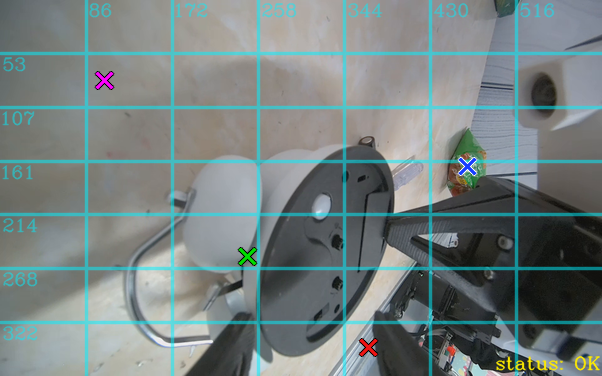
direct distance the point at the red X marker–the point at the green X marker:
37.9cm
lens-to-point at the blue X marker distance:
38.3cm
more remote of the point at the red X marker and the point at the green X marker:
The point at the red X marker
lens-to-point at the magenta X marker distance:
7.3cm
